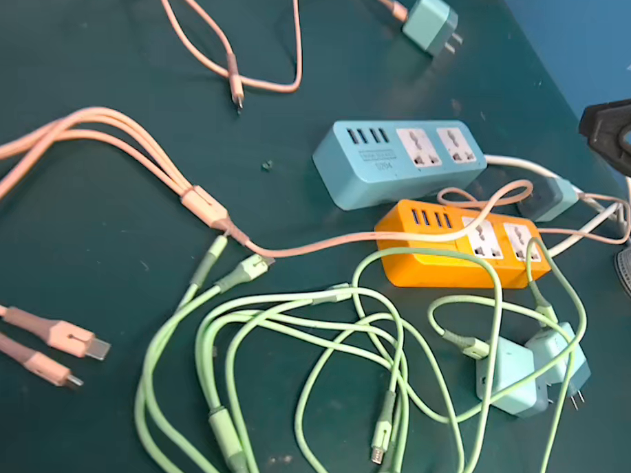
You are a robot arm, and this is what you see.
The spot at pixel (120, 254) is how far from the camera? A rough figure will do.
Around 24 cm.

Taking the spot at pixel (5, 229) as the closer one, how much farther is the spot at pixel (104, 44)? A rough figure will do.
Roughly 7 cm farther from the camera.

What is the true 3D distance from the spot at pixel (373, 277) to the spot at pixel (120, 254)? A rough figure will do.
I'd say 15 cm.

Find the depth of the spot at pixel (373, 277). A rough figure will do.
Around 30 cm.

